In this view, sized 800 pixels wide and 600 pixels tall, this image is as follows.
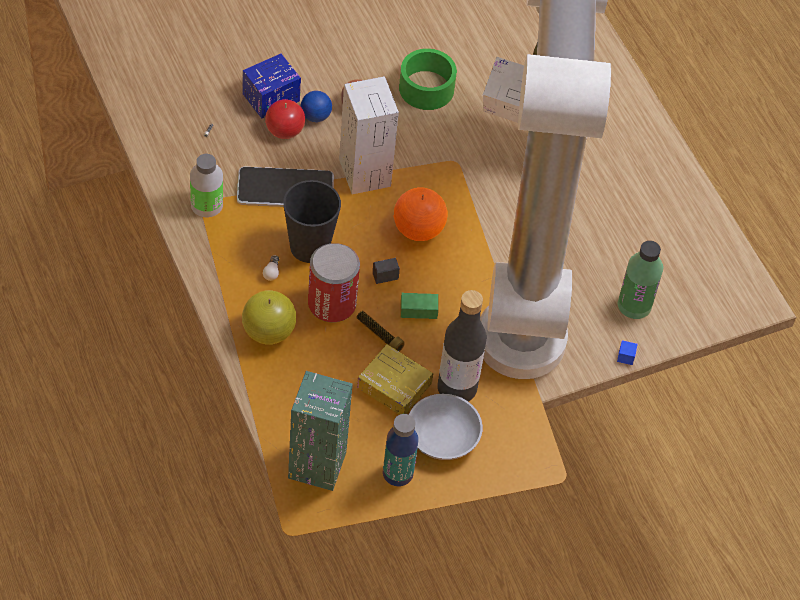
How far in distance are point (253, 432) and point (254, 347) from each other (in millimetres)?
147

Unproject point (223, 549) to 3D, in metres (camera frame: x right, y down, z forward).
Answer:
(-0.320, 0.452, 3.737)

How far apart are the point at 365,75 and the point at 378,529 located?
0.875 meters

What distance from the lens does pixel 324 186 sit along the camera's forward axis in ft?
10.283

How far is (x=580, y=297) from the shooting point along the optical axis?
10.444 ft

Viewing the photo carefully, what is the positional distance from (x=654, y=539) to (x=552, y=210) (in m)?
1.126

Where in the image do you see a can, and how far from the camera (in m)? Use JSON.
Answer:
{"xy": [333, 282], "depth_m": 3.036}

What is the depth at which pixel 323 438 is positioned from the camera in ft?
9.344

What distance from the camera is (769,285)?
10.566 feet

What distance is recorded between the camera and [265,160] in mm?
3294

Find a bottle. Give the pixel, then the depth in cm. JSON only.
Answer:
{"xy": [400, 451], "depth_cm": 289.1}

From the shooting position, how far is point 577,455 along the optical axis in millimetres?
3900

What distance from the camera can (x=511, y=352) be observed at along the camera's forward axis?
307.4 cm

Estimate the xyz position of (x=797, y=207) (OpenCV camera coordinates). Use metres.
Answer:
(0.823, -0.192, 4.274)

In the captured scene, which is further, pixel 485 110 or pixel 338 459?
pixel 485 110

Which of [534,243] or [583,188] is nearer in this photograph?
[534,243]

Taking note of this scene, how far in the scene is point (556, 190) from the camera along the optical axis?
284.6 centimetres

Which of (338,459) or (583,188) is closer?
(338,459)

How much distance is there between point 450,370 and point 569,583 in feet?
2.919
